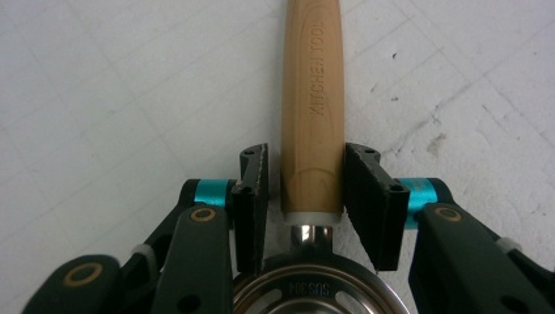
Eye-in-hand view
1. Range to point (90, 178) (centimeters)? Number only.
10.7
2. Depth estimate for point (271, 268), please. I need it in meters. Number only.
0.081
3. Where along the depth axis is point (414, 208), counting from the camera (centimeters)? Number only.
7.4
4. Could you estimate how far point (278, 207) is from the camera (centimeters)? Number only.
11.3
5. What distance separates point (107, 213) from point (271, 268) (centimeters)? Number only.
6.7
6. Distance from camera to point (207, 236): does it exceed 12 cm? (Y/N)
N
